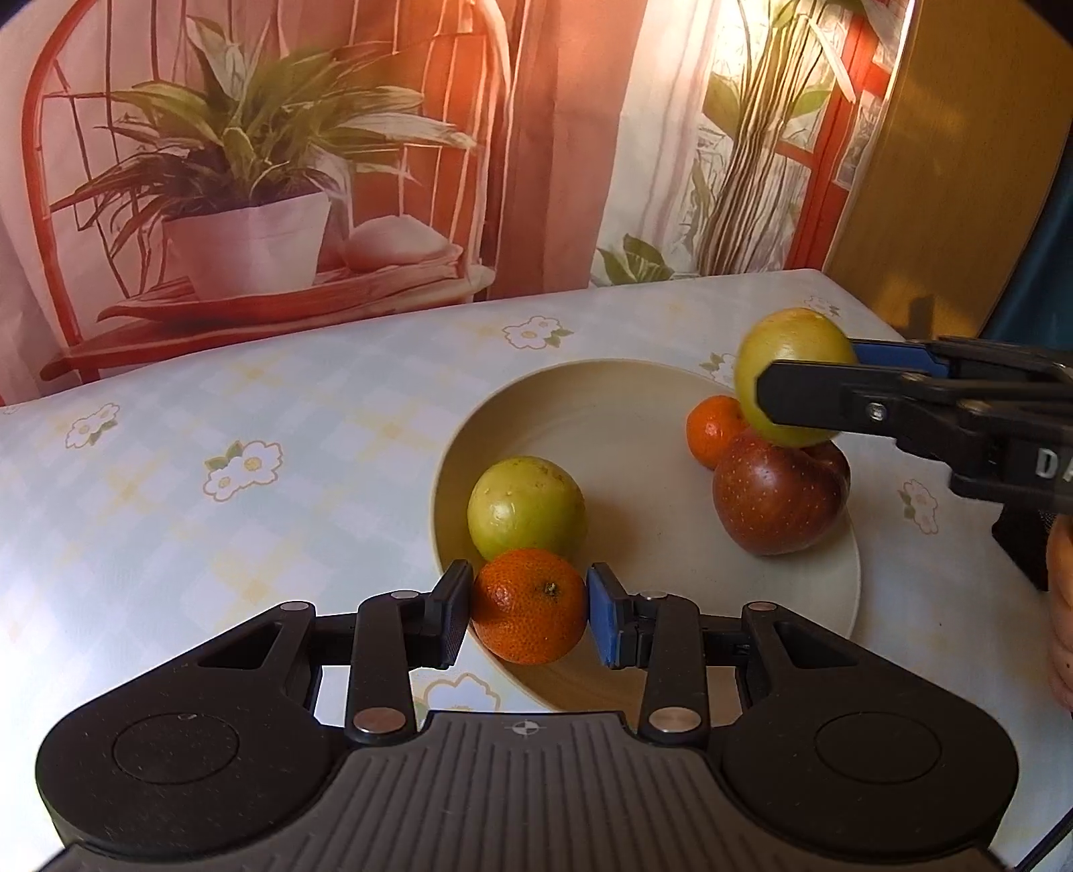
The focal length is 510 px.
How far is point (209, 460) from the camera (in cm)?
22.8
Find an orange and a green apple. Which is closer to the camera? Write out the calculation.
Orange: at (527, 601), depth ≈ 13.2 cm
Green apple: at (523, 504), depth ≈ 17.9 cm
Compare the depths: 13.2 < 17.9
Closer: orange
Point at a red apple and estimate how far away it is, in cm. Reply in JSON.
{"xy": [776, 498], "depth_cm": 18.0}
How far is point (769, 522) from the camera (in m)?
0.184
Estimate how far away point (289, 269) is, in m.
0.361
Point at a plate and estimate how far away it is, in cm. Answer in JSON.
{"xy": [609, 422], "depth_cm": 26.0}
